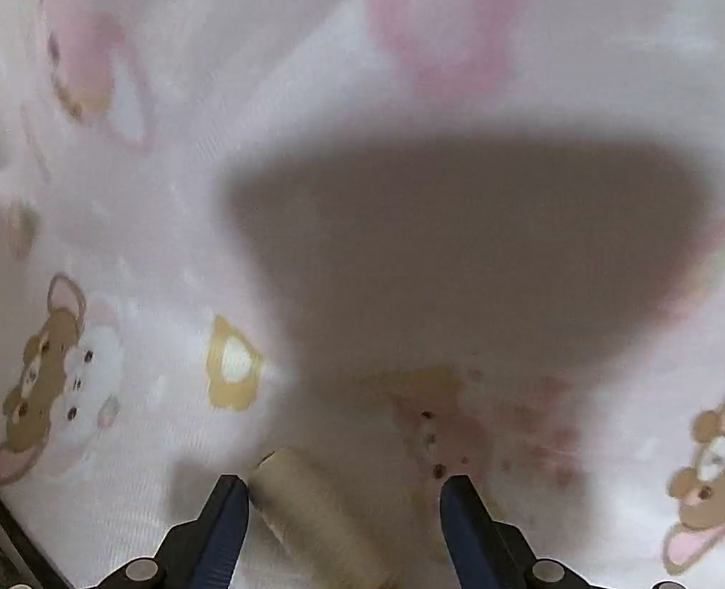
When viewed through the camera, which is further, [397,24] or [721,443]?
[721,443]

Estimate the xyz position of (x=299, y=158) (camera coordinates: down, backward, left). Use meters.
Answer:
(-0.023, -0.072, 0.010)

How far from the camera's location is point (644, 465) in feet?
0.36

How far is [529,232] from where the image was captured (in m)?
0.07

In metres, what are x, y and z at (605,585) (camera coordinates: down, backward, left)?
(0.089, -0.104, -0.081)

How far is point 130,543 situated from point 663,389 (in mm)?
165

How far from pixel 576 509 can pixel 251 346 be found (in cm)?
12.0

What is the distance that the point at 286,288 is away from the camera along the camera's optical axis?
0.11 meters

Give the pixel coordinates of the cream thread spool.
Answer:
(323,533)

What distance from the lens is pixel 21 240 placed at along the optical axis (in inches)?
6.87

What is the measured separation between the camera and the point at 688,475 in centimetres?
10.4

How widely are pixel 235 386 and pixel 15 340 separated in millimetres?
120

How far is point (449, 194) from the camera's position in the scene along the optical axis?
66mm

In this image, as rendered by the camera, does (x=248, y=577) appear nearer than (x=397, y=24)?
No

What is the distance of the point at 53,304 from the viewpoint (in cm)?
16.8

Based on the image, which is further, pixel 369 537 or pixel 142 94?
pixel 369 537

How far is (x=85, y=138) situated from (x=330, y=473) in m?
0.12

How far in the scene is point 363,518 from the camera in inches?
4.73
